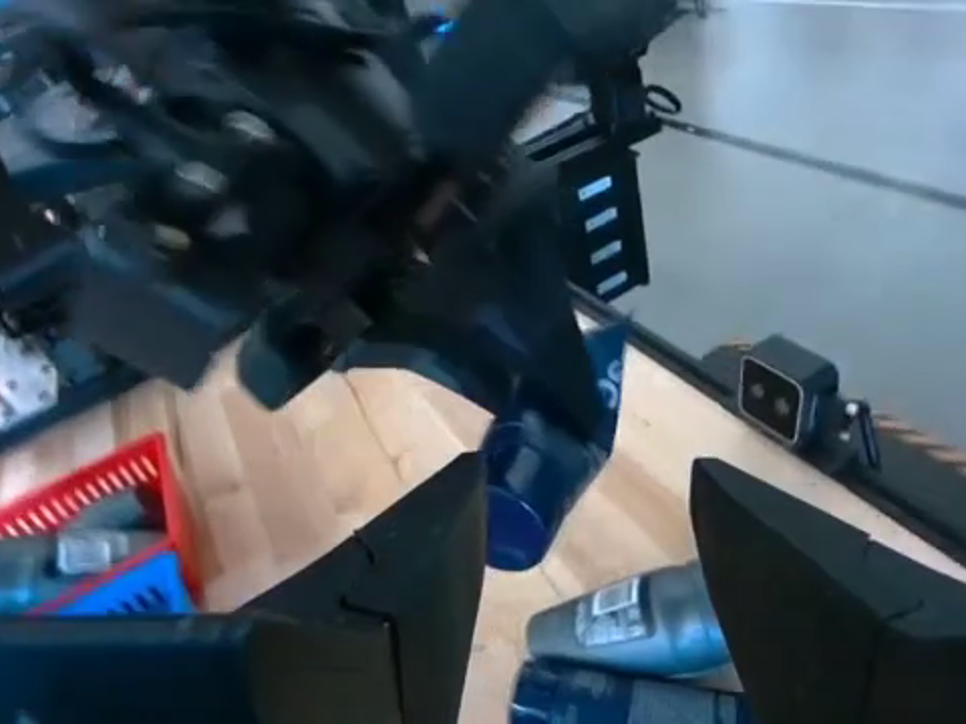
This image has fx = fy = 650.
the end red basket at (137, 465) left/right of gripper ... Left.
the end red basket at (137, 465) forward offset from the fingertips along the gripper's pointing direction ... 27.9 cm.
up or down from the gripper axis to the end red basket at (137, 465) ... Down.
